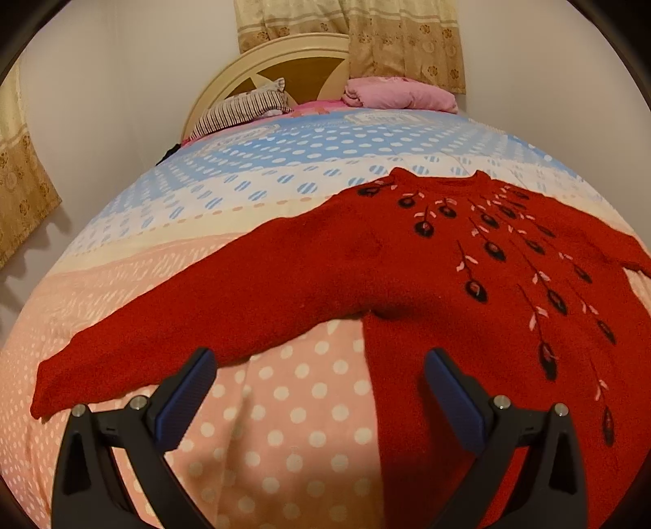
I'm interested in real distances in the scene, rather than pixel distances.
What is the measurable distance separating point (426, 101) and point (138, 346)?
1.331 m

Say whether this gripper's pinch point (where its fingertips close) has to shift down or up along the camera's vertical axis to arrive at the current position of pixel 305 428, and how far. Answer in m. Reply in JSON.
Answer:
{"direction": "down", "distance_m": 0.046}

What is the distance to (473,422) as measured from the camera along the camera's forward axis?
2.33 inches

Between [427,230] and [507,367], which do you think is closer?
[507,367]

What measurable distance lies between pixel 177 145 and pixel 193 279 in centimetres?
168.8

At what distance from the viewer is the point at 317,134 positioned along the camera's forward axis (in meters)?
0.598

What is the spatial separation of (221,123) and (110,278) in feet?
4.048

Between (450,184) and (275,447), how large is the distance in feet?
1.159

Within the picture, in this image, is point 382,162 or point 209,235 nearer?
point 209,235

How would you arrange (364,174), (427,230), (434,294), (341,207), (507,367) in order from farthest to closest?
(364,174) → (341,207) → (427,230) → (434,294) → (507,367)

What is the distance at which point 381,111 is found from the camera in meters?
0.855

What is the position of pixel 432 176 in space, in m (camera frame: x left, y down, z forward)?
(-0.172, -0.155, 0.327)

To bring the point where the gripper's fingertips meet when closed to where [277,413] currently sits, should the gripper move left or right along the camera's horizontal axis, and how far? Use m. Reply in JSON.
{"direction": "left", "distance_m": 0.023}

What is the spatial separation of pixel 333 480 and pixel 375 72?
1.723 metres

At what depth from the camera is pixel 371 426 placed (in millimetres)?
112

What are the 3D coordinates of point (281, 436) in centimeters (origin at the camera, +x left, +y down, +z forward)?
(2.0, 8.5, 11.6)

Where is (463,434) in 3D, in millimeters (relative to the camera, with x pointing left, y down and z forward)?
(-50, 54, 63)

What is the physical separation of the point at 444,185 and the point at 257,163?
359 millimetres

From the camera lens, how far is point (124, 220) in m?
0.408

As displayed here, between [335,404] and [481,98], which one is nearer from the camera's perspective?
[335,404]

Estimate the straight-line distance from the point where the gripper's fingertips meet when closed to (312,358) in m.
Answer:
0.023

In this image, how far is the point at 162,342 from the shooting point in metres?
0.167

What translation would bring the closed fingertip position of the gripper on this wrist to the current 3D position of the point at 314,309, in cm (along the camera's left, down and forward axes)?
(0.2, -1.4, 3.8)

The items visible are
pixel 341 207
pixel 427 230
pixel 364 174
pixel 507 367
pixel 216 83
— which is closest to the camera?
pixel 507 367

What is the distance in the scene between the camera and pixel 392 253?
19.5 centimetres

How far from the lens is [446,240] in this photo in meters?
0.202

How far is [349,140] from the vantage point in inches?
19.79
